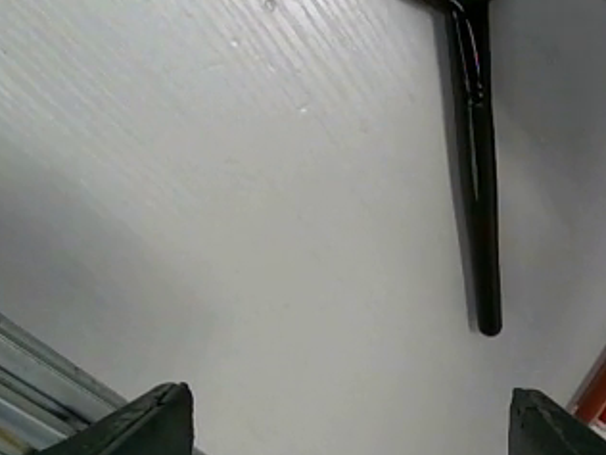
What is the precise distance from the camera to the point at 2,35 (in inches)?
8.92

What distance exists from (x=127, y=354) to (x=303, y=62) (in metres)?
0.119

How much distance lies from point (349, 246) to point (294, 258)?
0.075ft

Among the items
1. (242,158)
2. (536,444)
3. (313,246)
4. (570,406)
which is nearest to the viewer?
(536,444)

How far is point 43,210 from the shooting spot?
0.808ft

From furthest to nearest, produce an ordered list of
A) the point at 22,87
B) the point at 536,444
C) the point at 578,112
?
the point at 578,112
the point at 22,87
the point at 536,444

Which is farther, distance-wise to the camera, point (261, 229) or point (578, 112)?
point (578, 112)

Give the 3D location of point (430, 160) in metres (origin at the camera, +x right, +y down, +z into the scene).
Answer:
(0.049, -0.026, 0.293)

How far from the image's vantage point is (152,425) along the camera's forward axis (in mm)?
125

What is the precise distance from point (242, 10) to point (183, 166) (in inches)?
2.08

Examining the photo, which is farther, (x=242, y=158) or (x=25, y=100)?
(x=242, y=158)

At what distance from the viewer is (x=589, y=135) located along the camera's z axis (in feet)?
1.042

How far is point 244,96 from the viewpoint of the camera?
0.258 meters

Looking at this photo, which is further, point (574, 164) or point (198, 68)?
point (574, 164)

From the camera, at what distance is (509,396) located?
35.6 cm

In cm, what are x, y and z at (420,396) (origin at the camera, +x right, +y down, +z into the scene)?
(5.4, 7.7, 33.4)

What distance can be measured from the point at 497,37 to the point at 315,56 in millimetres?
73

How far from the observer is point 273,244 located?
280 millimetres

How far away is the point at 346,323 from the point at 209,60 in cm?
11.6

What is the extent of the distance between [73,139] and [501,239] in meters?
0.176

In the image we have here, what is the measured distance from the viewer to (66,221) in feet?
0.821

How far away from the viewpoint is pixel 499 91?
293 mm

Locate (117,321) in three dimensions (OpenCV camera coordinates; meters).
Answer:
(-0.064, 0.033, 0.268)
